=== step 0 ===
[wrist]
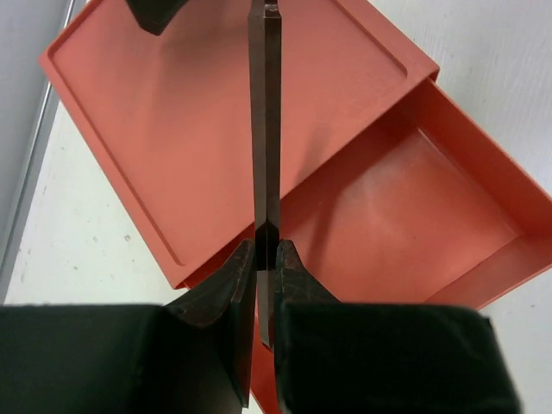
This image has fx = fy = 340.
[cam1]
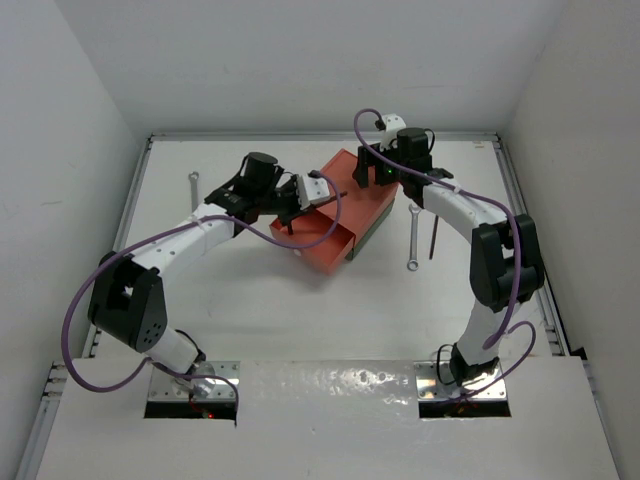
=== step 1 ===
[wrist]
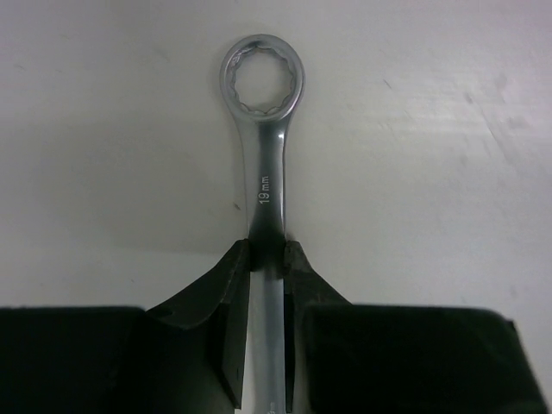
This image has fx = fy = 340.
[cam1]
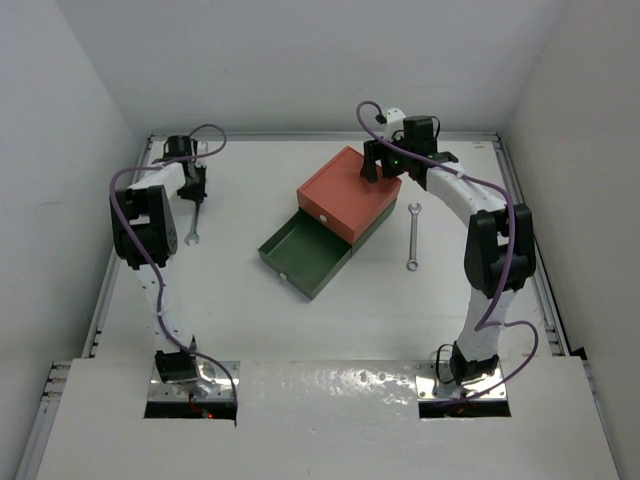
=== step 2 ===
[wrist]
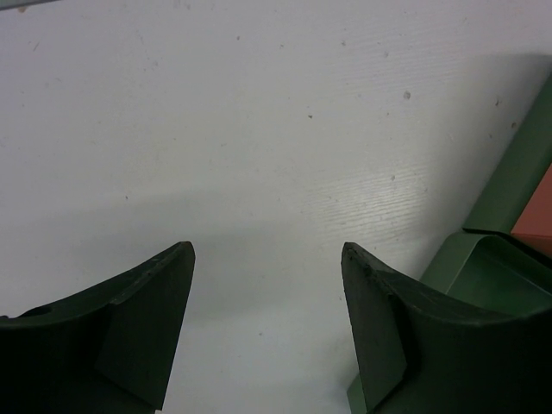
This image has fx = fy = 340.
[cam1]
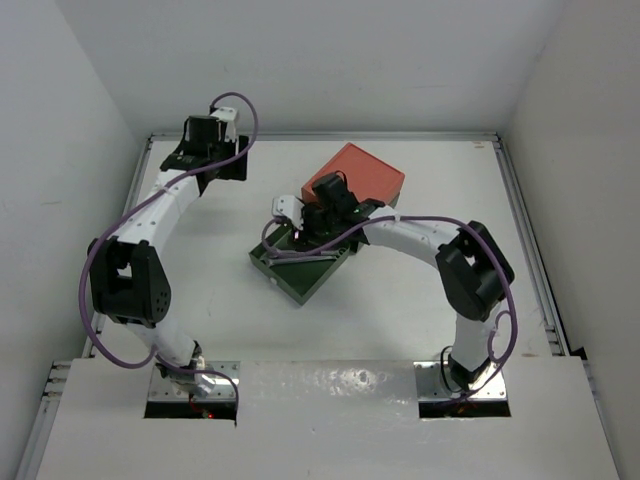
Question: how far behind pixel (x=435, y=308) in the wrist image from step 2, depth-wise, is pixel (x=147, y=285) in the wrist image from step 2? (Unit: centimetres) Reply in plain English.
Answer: Close to 2.5 centimetres.

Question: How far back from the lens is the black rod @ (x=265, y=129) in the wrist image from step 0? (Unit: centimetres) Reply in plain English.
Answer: I'd say 10.6 centimetres.

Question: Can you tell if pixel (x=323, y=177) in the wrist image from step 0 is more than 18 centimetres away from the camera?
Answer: Yes

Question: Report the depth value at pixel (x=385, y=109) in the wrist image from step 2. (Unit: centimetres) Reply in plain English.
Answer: Around 33.4 centimetres.

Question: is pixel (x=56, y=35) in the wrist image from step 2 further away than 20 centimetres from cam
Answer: Yes

